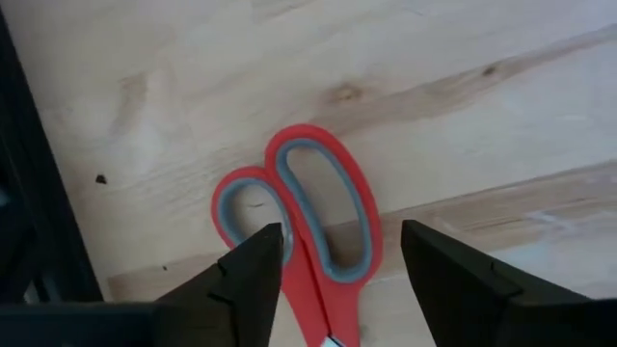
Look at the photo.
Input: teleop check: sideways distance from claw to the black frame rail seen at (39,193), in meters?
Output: 0.150 m left
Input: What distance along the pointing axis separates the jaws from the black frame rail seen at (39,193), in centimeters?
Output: 4.9 cm
